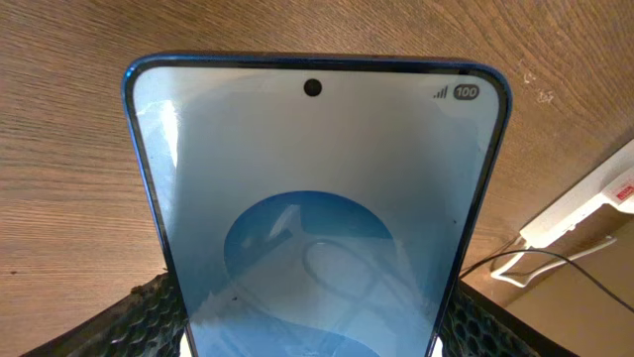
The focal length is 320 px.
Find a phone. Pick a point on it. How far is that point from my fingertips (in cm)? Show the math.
Where the fingertips would meet: at (314, 293), depth ~ 9.5 cm
Phone: at (318, 157), depth ~ 6.6 cm
Ahead = object depth - fingertip depth = 6.6 - 9.5 = -2.9 cm
Right of the fingertips ~ 0.1 cm
Down from the fingertips ~ -3.8 cm
Distance = sqrt(ahead**2 + right**2 + down**2) = sqrt((-2.9)**2 + 0.1**2 + (-3.8)**2) = 4.8 cm
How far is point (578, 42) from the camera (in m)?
0.227
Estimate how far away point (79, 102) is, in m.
0.137
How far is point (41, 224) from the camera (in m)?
0.169
